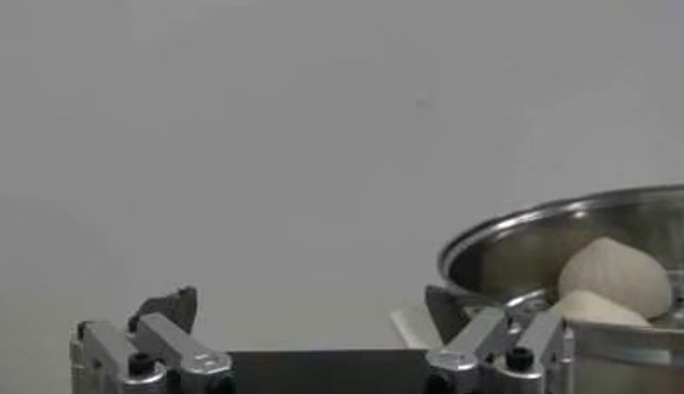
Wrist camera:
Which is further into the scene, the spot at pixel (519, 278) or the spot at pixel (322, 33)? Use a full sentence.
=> Of the spot at pixel (519, 278) and the spot at pixel (322, 33), the camera is farther from the spot at pixel (322, 33).
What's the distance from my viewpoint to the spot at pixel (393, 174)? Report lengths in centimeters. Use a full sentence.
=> In this image, the depth of the spot at pixel (393, 174) is roughly 66.5 cm.
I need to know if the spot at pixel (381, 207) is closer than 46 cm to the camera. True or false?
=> False
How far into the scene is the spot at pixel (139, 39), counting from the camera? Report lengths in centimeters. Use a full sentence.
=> The camera sees the spot at pixel (139, 39) at a depth of 61.6 cm.
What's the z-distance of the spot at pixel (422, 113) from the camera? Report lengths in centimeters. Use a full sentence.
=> The depth of the spot at pixel (422, 113) is 65.8 cm.
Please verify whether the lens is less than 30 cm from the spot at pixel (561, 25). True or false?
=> False
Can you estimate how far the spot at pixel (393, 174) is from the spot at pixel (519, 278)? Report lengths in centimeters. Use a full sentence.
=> From the spot at pixel (519, 278) to the spot at pixel (393, 174) it is 21.4 cm.
